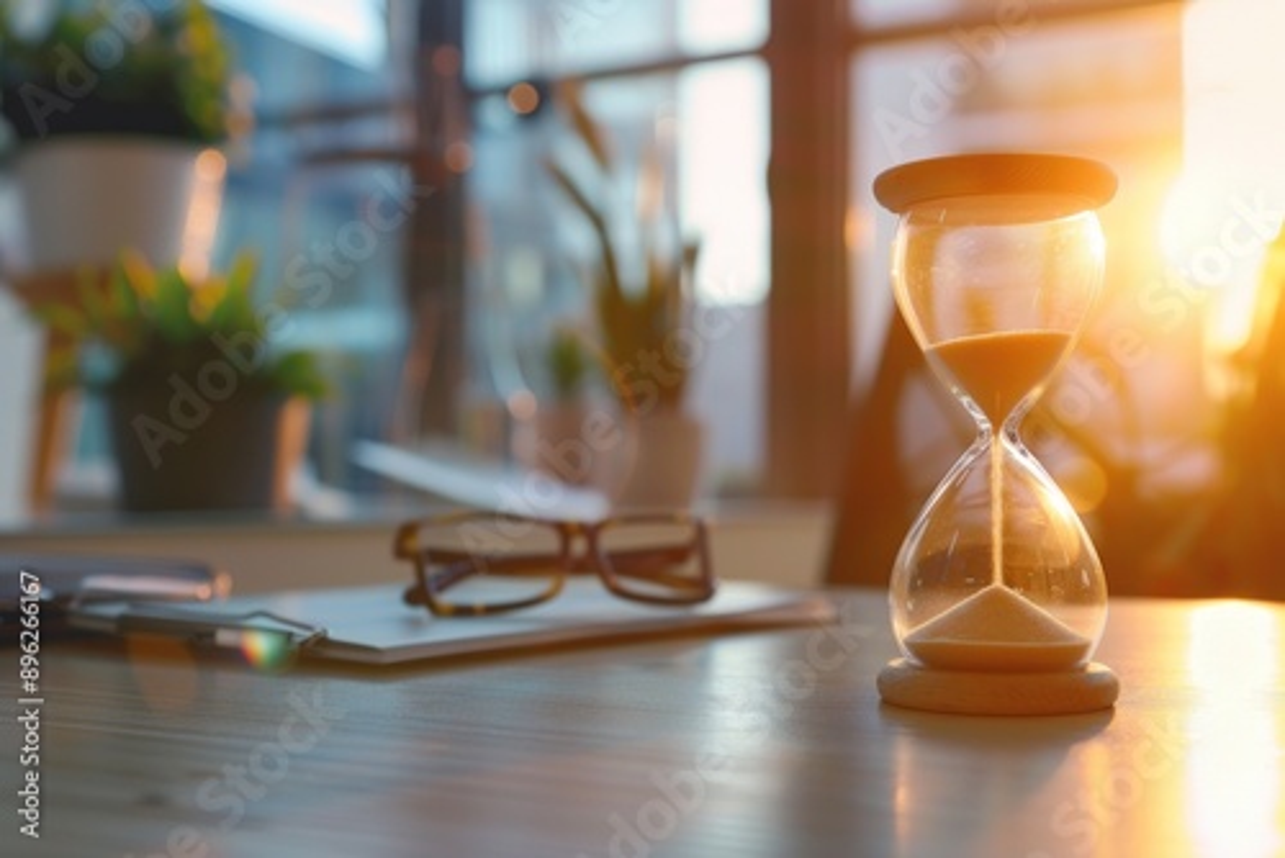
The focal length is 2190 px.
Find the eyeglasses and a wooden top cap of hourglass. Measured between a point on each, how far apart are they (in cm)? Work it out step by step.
Eyeglasses: pixel (548, 558), depth ≈ 106.5 cm
Wooden top cap of hourglass: pixel (995, 178), depth ≈ 76.4 cm
Gap in the image plane ≈ 22.6 cm
Depth gap = 106.5 - 76.4 = 30.1 cm
Straight-line distance = √(gap in the image plane² + depth gap²) = √(22.6² + 30.1²) = 37.6 cm
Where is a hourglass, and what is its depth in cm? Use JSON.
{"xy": [998, 499], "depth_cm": 80.3}
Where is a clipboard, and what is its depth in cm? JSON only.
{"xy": [448, 635], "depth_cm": 90.6}
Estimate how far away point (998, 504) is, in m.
0.801
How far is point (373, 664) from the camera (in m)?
0.869
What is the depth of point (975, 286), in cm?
79.2
